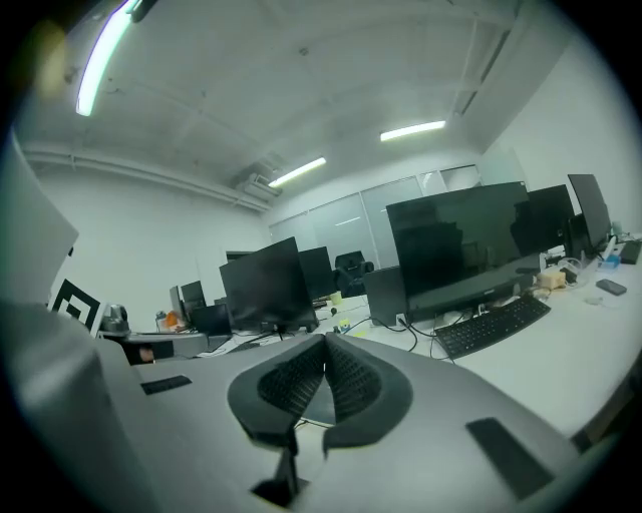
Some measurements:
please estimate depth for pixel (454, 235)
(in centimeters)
41.1
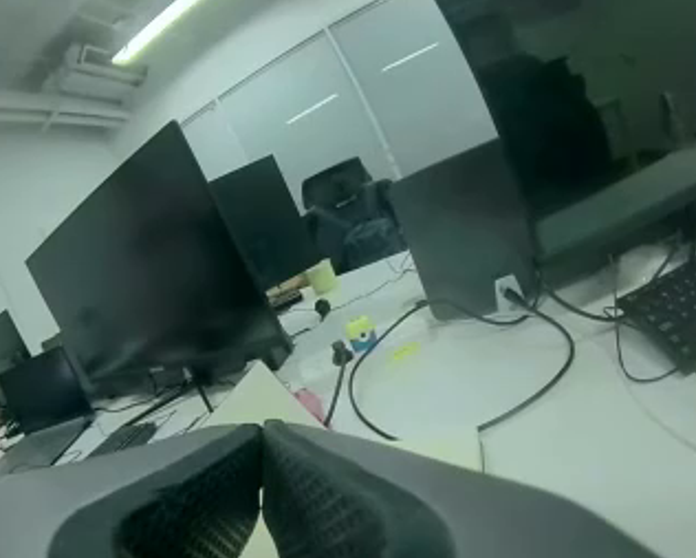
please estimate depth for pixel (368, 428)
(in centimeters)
41.3
